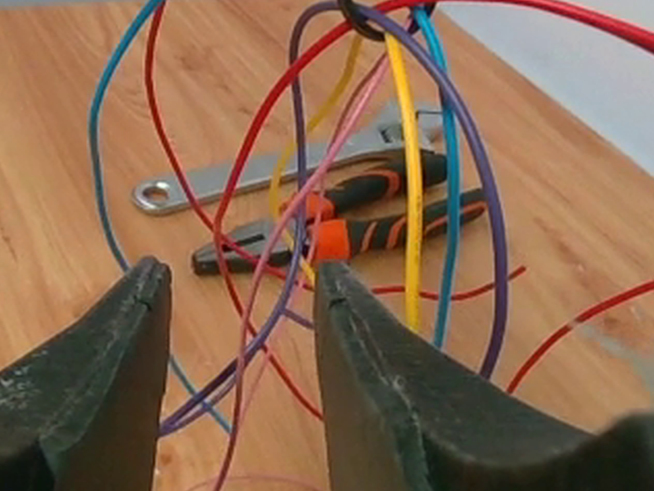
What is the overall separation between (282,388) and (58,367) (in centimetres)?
30.0

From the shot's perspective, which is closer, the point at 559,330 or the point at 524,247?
the point at 559,330

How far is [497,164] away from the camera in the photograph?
580 millimetres

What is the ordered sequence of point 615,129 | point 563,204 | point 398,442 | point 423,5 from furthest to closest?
point 615,129 > point 563,204 > point 423,5 > point 398,442

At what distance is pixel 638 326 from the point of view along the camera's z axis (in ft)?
1.584

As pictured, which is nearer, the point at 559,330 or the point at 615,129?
the point at 559,330

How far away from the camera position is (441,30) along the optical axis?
741mm

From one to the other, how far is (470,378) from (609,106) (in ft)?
2.043

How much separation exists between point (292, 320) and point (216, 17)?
33.9cm

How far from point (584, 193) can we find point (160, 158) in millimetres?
294

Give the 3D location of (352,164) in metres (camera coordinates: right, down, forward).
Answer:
(0.016, -0.054, 0.535)

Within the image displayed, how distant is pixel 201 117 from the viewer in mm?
543

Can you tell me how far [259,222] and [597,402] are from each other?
0.646 ft

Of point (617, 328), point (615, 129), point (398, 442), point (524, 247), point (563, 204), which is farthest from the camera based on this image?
point (615, 129)

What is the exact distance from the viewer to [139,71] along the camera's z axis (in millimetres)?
569

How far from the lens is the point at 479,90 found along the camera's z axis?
66.1 centimetres

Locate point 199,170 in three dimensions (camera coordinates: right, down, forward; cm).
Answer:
(-7.8, -4.6, 48.8)

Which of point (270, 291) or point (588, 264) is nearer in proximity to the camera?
point (270, 291)

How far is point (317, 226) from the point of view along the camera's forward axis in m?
0.449

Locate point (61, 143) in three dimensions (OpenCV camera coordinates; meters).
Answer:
(-0.166, -0.063, 0.486)

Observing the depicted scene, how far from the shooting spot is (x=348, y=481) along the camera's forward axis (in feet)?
0.315

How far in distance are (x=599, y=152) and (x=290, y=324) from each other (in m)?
0.324

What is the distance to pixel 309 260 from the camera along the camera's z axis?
1.454ft
